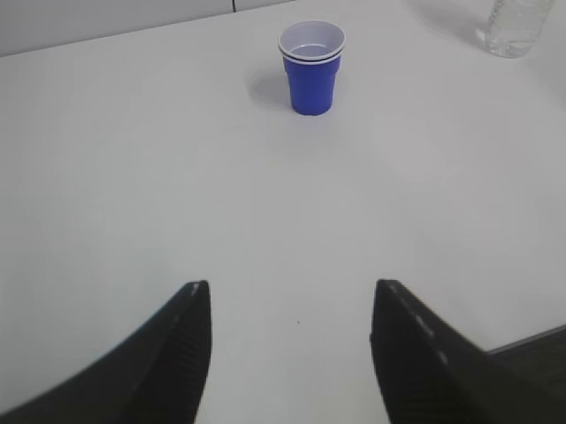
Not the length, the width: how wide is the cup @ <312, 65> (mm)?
About 60 millimeters.
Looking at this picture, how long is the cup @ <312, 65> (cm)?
I'd put the cup @ <312, 65> at 10.5 centimeters.
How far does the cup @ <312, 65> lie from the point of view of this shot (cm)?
The cup @ <312, 65> sits about 45.5 centimeters away.
